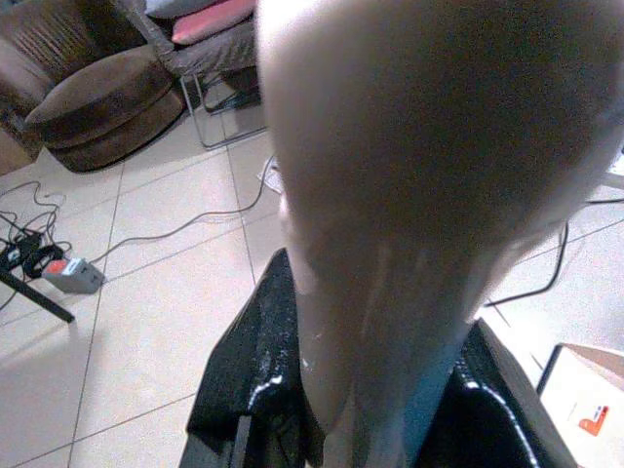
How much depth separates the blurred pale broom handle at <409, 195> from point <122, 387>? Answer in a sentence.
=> Along the depth axis, point <122, 387> lies beyond the blurred pale broom handle at <409, 195> by 0.96 m.
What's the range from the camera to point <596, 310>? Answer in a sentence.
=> The range from the camera to point <596, 310> is 0.82 m.
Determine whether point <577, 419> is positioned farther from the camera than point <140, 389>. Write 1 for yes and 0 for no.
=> 0
